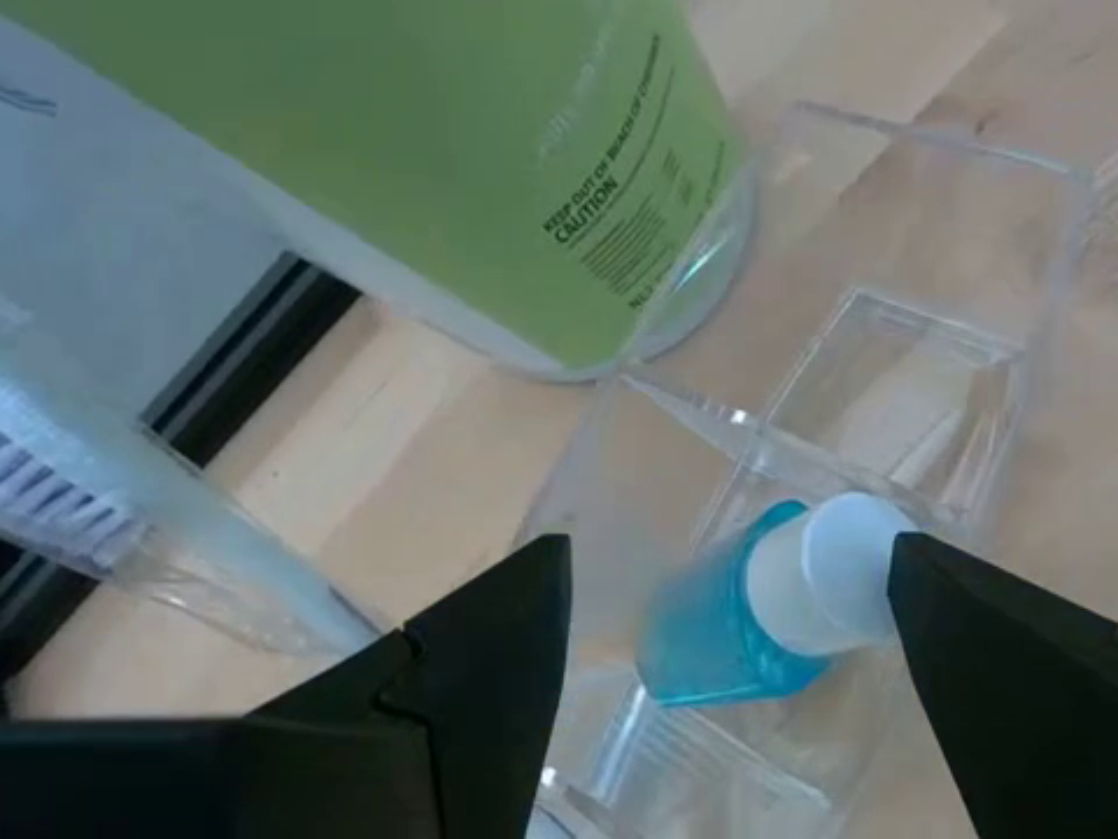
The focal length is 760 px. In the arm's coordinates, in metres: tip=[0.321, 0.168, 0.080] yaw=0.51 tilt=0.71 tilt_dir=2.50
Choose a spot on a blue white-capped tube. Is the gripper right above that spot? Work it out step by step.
Blue white-capped tube: at (720, 642)
Spot straight below the gripper: (749, 567)
Gap right in the image ~ -0.009 m
Gap up in the image ~ -0.011 m
Image right, in the arm's axes = (cos(yaw), sin(yaw)) = (cos(0.51), sin(0.51)) = (0.873, 0.488)
Image up, in the arm's axes = (-sin(yaw), cos(yaw)) = (-0.488, 0.873)
Move = gap right * image right + gap up * image up = -0.009 * (0.873, 0.488) + (-0.011) * (-0.488, 0.873) = (-0.002, -0.014) m
New position = tip + move = (0.321, 0.168) + (-0.002, -0.014) = (0.319, 0.154) m
Length of the move = sqrt((-0.002)**2 + (-0.014)**2) = 0.014 m
Lined up (within 0.02 m)? 0.014 < 0.02, so yes
